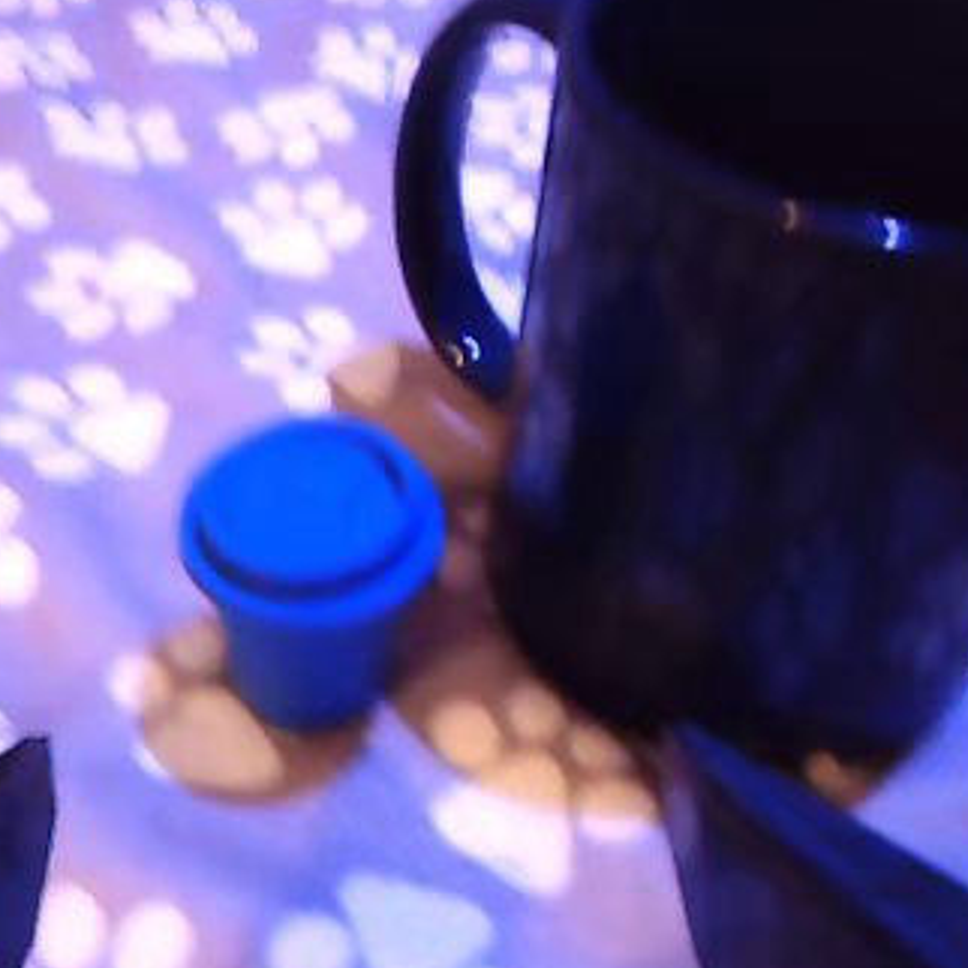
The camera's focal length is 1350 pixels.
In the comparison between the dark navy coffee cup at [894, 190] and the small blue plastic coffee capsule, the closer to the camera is the small blue plastic coffee capsule.
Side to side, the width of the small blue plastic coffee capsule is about 3.3cm.
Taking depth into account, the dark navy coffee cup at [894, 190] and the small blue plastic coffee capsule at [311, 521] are 10.7cm apart.
